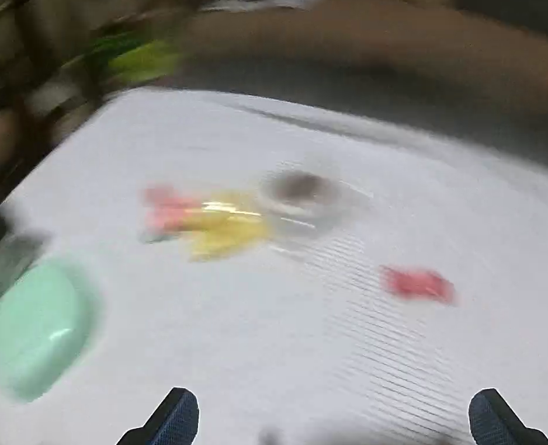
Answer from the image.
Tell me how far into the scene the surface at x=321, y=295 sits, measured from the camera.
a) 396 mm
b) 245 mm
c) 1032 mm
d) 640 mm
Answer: b
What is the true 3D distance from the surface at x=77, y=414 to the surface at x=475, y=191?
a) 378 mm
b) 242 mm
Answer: a
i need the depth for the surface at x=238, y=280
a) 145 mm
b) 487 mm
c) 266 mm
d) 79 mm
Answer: c
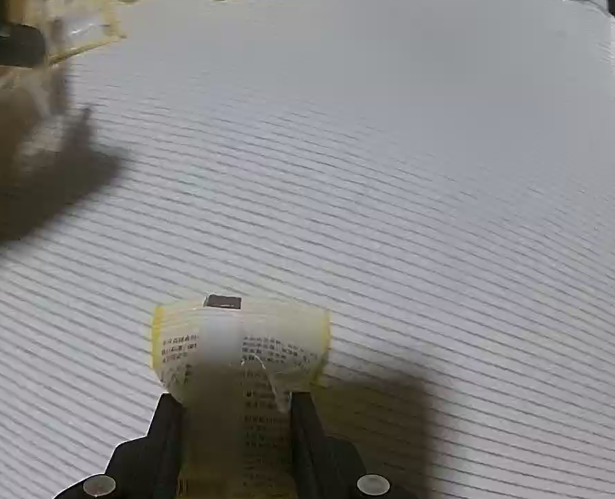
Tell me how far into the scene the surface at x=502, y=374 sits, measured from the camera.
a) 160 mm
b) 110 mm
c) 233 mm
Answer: a
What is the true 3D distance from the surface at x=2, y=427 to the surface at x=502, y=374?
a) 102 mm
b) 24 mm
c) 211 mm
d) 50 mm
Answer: c
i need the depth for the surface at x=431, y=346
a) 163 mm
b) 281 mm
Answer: a
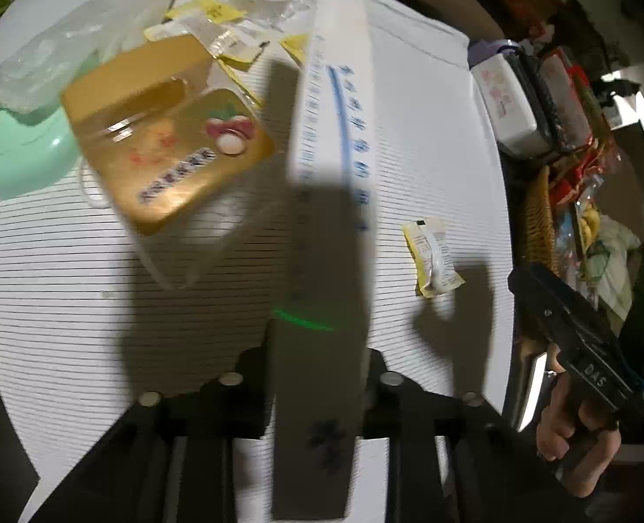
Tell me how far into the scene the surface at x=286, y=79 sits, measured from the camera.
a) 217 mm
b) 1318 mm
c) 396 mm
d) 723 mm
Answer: a
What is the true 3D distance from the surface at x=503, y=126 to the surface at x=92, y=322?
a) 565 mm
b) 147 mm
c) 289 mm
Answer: a
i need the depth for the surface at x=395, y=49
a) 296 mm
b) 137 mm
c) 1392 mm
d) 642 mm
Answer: a
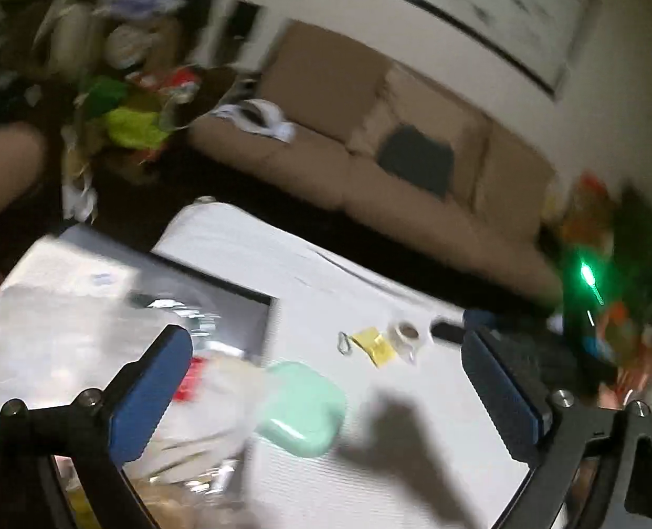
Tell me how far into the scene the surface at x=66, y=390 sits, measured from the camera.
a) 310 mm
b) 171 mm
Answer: b
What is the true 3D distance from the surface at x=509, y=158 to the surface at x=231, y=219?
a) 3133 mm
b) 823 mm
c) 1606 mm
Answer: c
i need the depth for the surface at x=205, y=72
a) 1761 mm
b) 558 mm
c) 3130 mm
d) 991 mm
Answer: d
